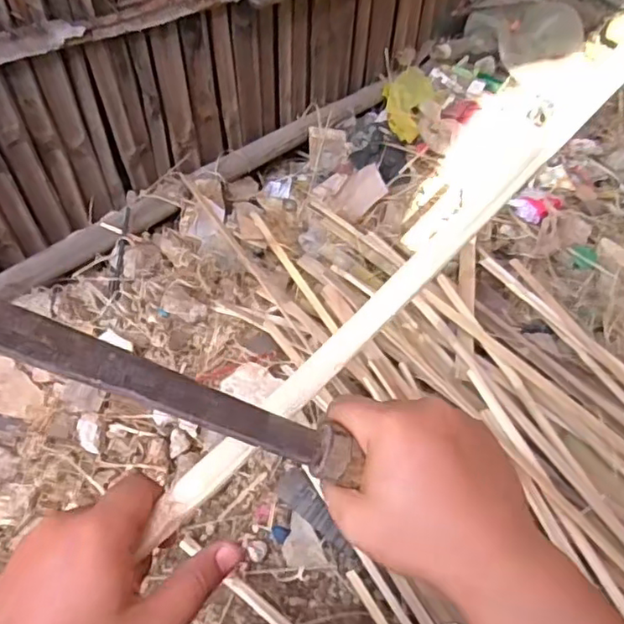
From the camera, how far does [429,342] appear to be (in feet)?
2.899

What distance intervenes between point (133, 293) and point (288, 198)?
348mm

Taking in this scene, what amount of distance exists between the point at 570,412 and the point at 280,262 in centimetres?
48.5

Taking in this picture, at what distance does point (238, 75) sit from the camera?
1031 millimetres

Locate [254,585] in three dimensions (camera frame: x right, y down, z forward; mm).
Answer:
(-70, 331, 741)

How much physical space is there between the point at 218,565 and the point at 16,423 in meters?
0.558

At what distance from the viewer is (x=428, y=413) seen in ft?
1.061

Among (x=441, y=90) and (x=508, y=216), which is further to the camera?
(x=441, y=90)

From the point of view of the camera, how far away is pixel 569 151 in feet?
3.871

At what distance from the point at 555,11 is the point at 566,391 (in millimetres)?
897

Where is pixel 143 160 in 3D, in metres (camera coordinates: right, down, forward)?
(-0.270, -0.243, 0.980)

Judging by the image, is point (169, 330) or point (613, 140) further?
point (613, 140)

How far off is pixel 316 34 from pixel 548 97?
50.7cm

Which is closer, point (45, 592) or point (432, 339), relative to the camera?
point (45, 592)

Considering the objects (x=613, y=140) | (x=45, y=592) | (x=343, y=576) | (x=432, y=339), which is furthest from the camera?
(x=613, y=140)

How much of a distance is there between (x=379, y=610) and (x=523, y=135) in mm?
925

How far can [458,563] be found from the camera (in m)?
0.294

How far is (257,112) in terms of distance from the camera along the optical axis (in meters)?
1.110

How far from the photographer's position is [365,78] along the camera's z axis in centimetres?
128.7

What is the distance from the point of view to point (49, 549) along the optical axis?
0.987 feet

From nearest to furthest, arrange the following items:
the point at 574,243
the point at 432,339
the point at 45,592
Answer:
1. the point at 45,592
2. the point at 432,339
3. the point at 574,243

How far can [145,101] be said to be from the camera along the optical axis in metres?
0.917

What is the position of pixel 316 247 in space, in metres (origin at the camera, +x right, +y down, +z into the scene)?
(0.008, -0.108, 1.031)
